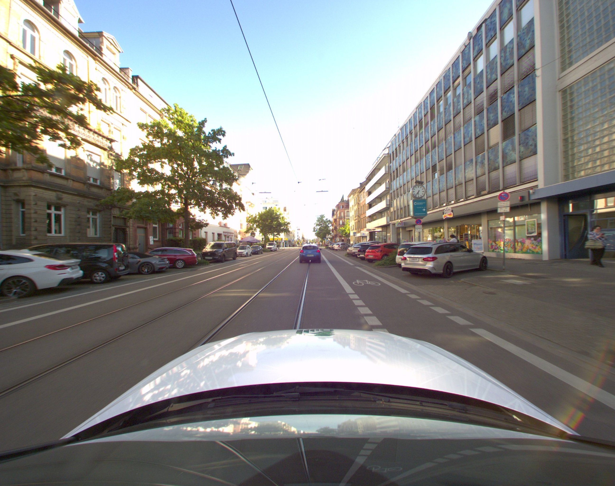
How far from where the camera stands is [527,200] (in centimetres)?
1298

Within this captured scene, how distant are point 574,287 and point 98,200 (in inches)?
1026

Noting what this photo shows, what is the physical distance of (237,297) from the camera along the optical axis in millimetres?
6685

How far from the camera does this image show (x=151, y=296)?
7.18 meters

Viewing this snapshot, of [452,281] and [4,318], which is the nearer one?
[4,318]

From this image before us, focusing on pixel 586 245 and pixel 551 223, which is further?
pixel 551 223

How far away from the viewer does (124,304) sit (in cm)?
626

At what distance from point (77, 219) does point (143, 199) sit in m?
5.16

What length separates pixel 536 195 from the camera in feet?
39.9

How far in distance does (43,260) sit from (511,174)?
75.8 feet

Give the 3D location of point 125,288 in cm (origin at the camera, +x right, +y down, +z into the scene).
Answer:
(-727, 179, 900)

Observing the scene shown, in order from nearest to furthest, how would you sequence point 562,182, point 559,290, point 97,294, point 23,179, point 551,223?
point 559,290 < point 97,294 < point 562,182 < point 551,223 < point 23,179

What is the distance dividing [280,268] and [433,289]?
29.5 ft

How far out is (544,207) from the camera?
40.4ft

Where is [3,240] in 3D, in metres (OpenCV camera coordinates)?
(-17.32, -0.08, 12.95)

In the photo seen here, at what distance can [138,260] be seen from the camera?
1324cm

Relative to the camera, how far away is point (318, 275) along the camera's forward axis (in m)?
11.0

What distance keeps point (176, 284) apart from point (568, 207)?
19640 millimetres

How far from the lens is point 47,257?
795cm

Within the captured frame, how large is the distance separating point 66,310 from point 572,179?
21.0 meters

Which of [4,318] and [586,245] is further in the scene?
[586,245]

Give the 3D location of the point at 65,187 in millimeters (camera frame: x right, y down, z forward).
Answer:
(-15929, -3459, 14899)

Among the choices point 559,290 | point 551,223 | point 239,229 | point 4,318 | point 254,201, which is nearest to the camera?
point 4,318
